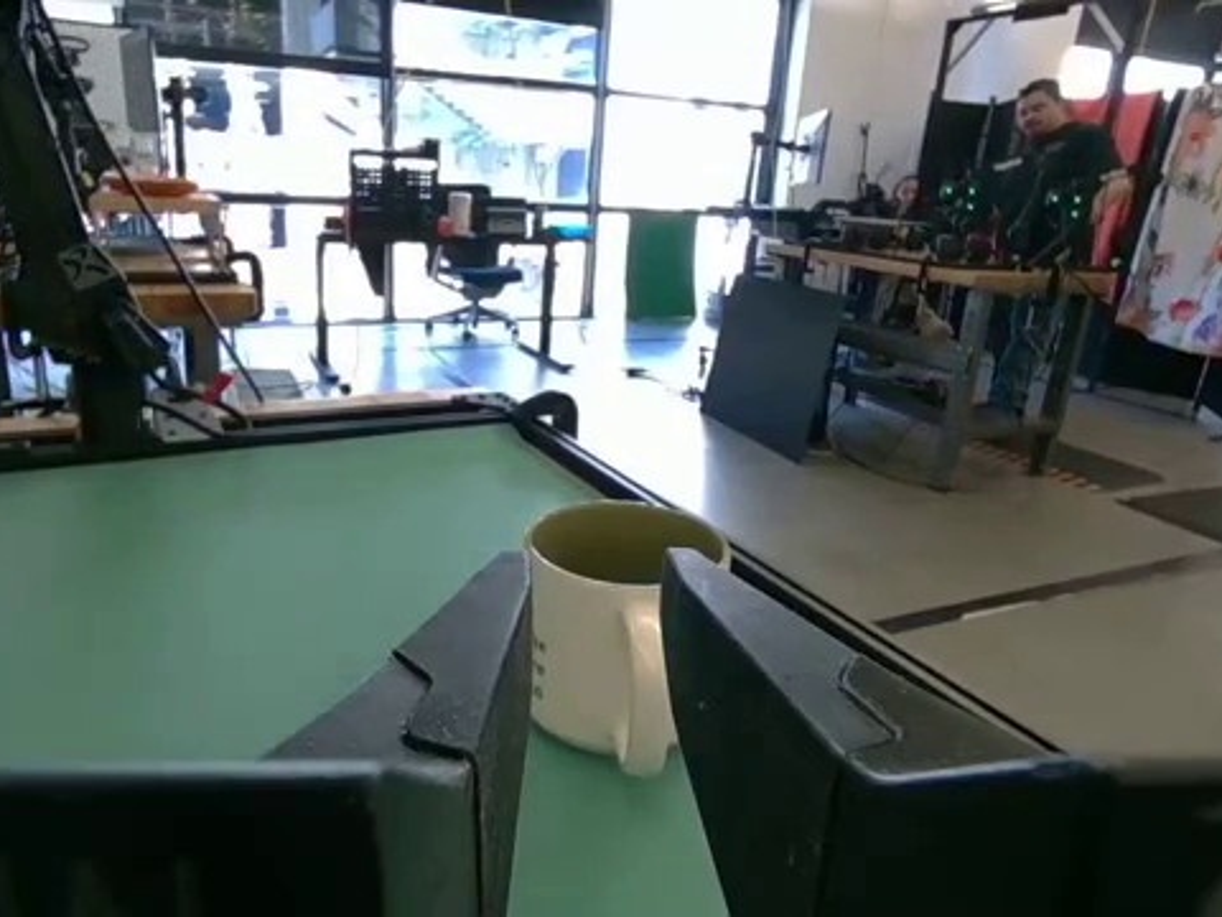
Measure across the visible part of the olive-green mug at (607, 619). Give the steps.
Actual size ≈ 12.3 cm
Opposite edges: (570, 744), (642, 502)
Size in the image = √((642 - 570)² + (744 - 502)²) = 252 px
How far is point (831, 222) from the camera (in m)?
3.424
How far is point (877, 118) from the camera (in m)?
4.405
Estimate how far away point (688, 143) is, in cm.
478.7
